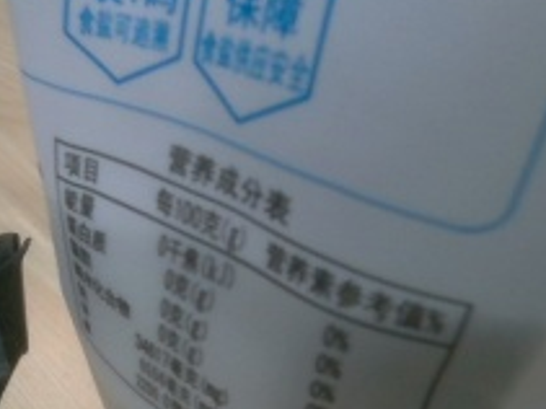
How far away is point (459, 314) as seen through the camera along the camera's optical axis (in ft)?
0.115

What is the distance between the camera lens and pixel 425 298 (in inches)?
1.41

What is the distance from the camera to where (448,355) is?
0.036m

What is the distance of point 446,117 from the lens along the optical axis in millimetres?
37

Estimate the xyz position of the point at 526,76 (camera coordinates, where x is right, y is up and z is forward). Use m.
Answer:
(0.014, 0.007, 0.035)

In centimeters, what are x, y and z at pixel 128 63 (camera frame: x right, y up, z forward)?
(-1.2, 1.2, 4.6)

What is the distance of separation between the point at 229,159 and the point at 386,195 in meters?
0.012

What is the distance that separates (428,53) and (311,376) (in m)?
0.022

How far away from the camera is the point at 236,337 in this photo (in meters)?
0.042

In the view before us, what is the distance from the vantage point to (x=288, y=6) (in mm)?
39

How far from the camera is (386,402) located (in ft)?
0.127

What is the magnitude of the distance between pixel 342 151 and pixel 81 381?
0.150m

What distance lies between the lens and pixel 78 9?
0.047m

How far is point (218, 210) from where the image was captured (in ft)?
0.145

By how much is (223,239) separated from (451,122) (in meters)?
0.016

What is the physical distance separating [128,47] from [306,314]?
1.02 inches

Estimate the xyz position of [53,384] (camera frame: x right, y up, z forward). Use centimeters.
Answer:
(-6.7, -5.5, 16.1)
